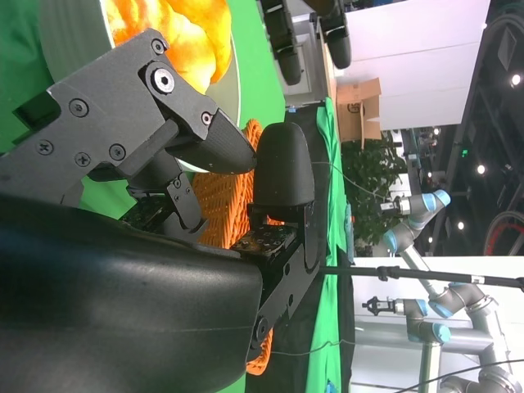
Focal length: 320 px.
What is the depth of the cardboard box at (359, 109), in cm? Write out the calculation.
Actual size ≈ 44.4 cm
Endpoints: (359, 83), (359, 139)
Apparent size = 139 − 83 = 56 px
Distance from the camera = focal length × actual size / apparent size = 320 × 44.4 / 56 = 253.7 cm
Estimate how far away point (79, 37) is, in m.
0.183
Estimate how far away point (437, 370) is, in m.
1.242
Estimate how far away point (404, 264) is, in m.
1.936
